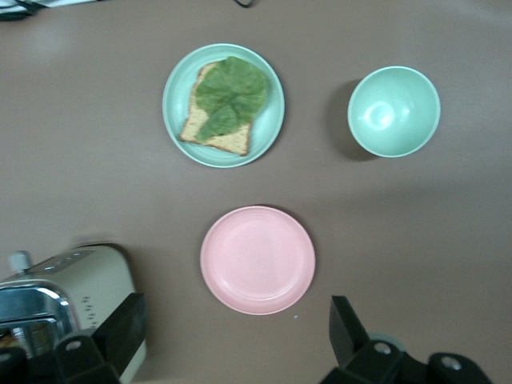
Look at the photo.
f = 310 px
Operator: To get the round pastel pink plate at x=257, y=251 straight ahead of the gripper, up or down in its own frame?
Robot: down
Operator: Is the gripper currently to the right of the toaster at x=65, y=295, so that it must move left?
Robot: yep
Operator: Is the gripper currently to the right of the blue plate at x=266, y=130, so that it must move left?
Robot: nope
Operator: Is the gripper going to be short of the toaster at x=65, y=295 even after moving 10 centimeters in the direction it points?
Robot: yep
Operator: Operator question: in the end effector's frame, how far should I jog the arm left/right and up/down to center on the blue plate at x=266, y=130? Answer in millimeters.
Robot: 22 millimeters right, then 140 millimeters up
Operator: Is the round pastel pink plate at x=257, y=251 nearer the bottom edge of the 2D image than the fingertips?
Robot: nope
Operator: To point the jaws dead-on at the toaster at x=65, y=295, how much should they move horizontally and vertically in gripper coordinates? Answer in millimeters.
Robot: 249 millimeters left, then 93 millimeters down
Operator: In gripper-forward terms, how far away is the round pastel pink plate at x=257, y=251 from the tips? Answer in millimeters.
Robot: 390 millimeters
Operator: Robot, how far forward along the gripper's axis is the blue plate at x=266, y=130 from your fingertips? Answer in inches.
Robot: 14.6 inches
